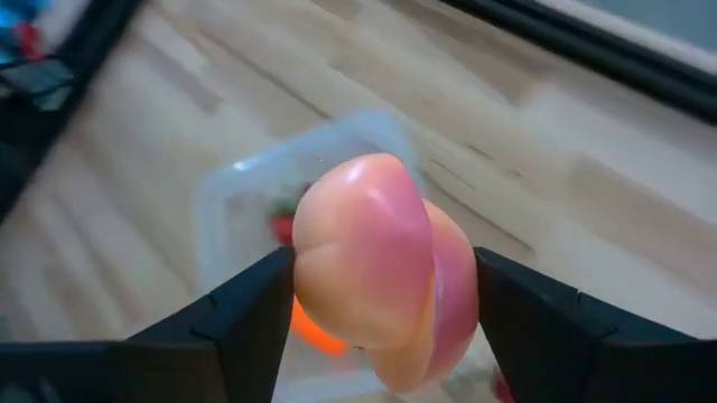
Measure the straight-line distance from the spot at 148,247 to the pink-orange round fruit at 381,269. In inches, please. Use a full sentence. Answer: A string stretched from the spot at 148,247 to the pink-orange round fruit at 381,269 would measure 14.6 inches.
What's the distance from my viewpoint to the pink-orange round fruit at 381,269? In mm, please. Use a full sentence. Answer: The range from the camera to the pink-orange round fruit at 381,269 is 92 millimeters.
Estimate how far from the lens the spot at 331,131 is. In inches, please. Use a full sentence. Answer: The distance between the lens and the spot at 331,131 is 11.8 inches.
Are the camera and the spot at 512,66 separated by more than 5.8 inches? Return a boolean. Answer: true
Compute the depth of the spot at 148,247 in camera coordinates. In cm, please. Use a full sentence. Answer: The spot at 148,247 has a depth from the camera of 38.3 centimeters.
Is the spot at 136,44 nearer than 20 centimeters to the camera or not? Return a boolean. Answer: false
